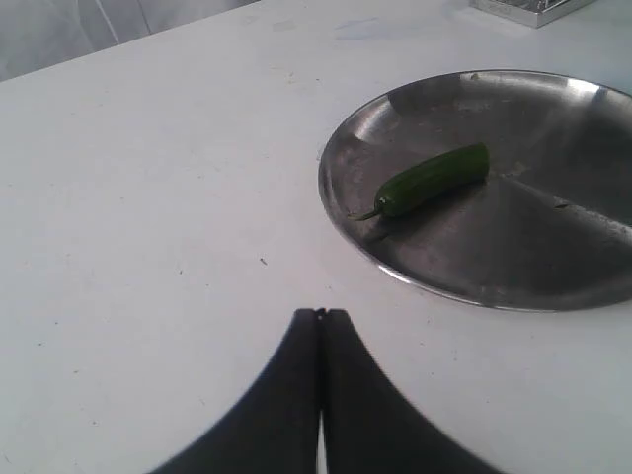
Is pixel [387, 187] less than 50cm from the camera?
Yes.

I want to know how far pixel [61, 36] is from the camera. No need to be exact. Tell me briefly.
Roughly 69cm.

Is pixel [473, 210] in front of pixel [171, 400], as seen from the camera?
No.

